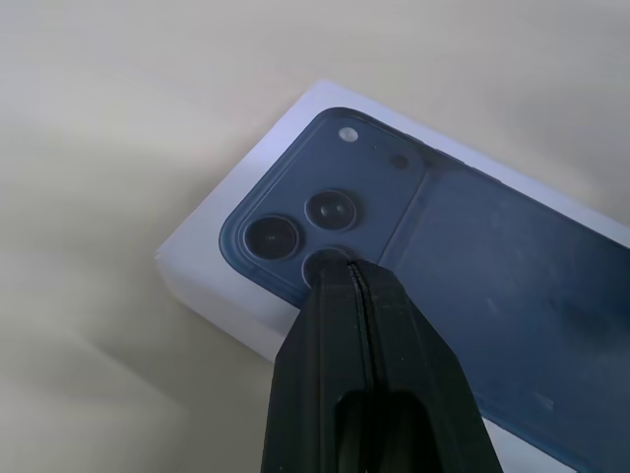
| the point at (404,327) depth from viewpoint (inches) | 2.6 |
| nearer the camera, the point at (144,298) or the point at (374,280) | point at (374,280) |
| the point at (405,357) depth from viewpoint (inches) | 2.4 |
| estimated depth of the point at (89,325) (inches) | 4.4 |
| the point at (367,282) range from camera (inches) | 3.1 |
